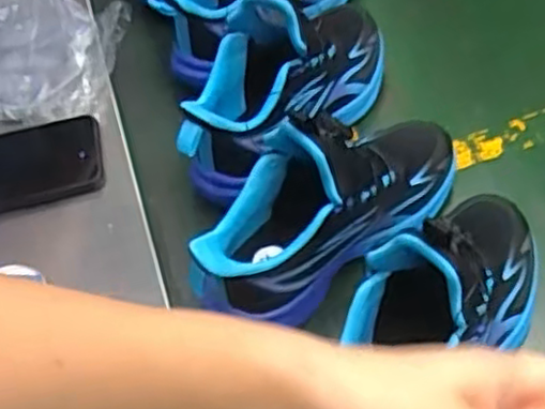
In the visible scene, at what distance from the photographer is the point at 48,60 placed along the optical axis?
2.369 feet

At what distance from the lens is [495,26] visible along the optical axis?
0.764 meters

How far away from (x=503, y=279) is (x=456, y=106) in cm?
22.6

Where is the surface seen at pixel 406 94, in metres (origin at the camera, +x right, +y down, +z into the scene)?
(0.127, -0.104, 0.705)

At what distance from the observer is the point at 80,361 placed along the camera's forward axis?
0.295 m

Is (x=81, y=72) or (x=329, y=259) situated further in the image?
(x=81, y=72)

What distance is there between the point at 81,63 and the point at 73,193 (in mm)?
152

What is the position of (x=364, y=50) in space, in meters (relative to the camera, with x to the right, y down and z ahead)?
(0.082, -0.137, 0.665)

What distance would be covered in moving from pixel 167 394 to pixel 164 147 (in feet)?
1.388

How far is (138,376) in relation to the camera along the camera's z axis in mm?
297

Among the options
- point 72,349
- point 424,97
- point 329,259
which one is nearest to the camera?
point 72,349

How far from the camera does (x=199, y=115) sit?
560 mm

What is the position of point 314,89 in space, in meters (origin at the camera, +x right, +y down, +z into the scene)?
(0.034, -0.094, 0.611)

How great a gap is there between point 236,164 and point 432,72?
24.7 cm

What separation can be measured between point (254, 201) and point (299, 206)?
0.220ft

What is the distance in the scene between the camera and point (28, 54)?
2.389 ft

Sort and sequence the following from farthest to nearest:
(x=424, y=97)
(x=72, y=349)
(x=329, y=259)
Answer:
1. (x=424, y=97)
2. (x=329, y=259)
3. (x=72, y=349)

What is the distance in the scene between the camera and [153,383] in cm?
29.8

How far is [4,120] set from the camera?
68.3 cm

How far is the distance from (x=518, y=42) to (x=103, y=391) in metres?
0.592

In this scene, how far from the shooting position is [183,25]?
653 mm

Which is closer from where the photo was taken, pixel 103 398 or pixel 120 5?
pixel 103 398
